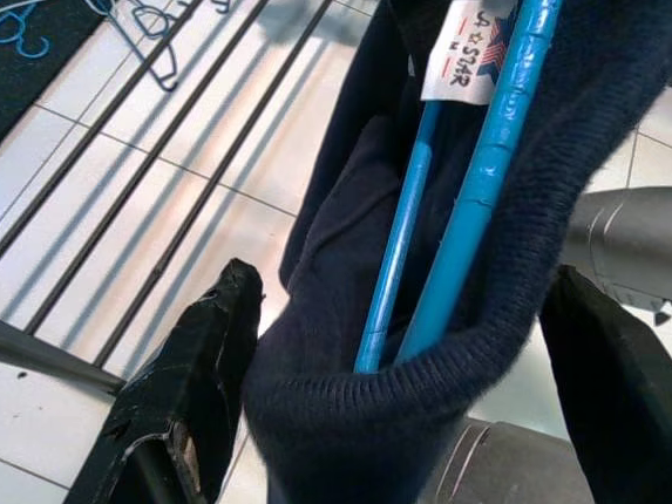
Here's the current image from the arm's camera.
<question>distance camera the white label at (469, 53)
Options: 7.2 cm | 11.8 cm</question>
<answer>11.8 cm</answer>
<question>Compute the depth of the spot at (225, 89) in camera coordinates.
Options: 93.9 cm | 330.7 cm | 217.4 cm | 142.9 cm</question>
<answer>93.9 cm</answer>
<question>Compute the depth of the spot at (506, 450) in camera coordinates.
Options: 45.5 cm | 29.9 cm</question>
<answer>29.9 cm</answer>
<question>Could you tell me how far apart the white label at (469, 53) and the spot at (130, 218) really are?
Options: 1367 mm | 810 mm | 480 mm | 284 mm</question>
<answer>810 mm</answer>
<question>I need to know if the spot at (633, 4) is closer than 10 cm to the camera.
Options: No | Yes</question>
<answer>Yes</answer>
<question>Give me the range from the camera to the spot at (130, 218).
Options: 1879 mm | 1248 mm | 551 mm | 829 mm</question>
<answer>829 mm</answer>
